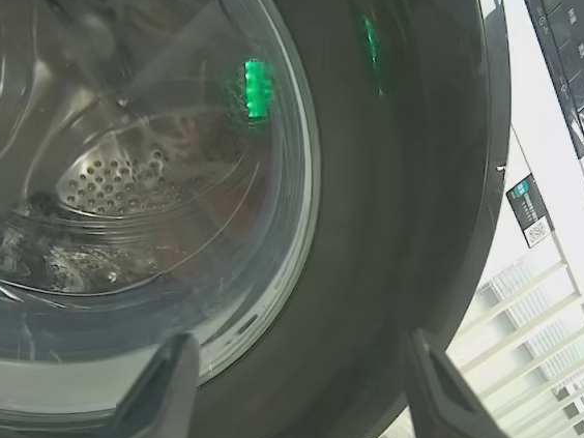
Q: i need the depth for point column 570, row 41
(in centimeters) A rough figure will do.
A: About 34 centimeters
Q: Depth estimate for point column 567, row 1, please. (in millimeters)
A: About 329 millimeters
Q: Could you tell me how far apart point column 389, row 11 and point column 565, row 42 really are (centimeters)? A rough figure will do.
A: About 18 centimeters
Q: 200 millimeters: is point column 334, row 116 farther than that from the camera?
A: Yes
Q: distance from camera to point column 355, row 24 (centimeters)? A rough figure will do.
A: About 24 centimeters
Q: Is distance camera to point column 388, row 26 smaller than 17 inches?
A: Yes
